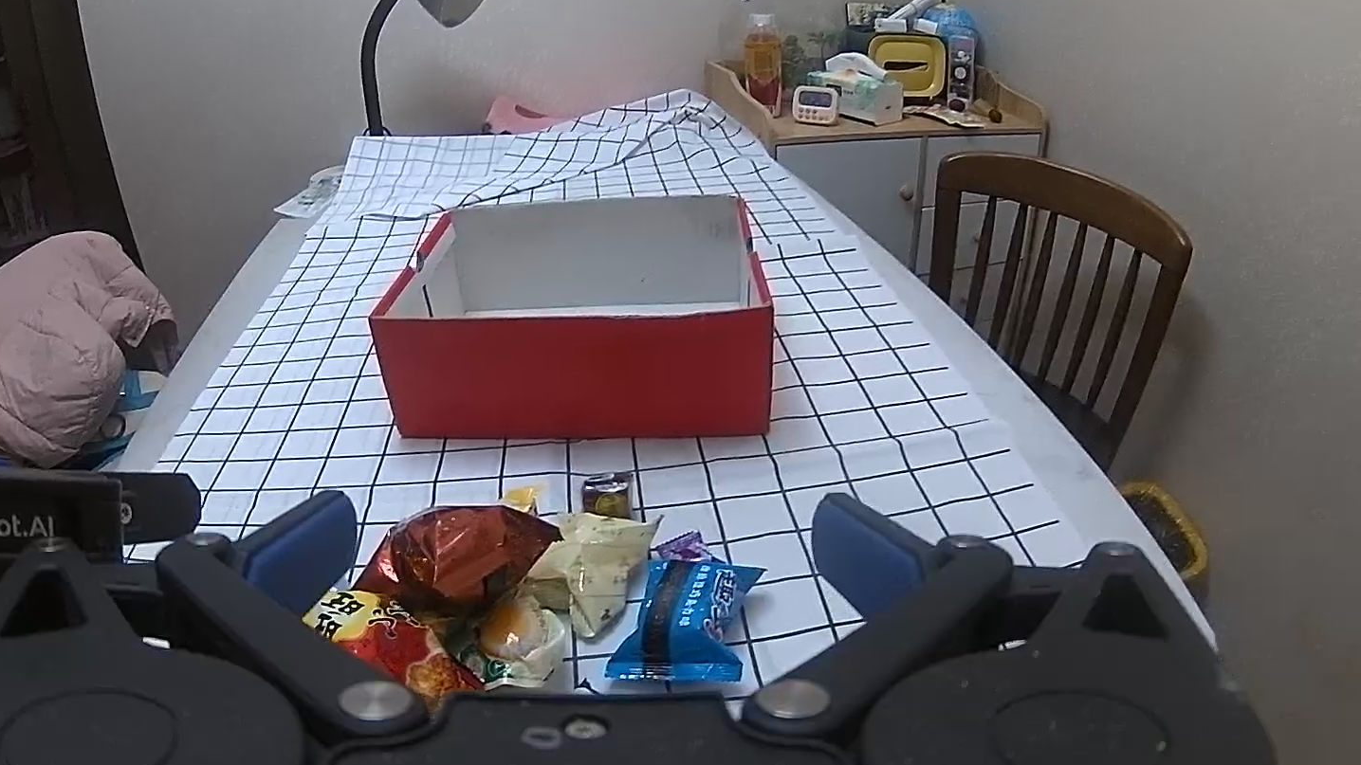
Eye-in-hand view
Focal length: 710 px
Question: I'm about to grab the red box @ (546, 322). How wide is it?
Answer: 27.9 cm

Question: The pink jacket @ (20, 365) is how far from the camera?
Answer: 88.2 cm

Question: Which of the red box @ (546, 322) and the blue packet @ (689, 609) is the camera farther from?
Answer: the red box

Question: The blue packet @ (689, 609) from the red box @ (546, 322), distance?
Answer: 21.3 cm

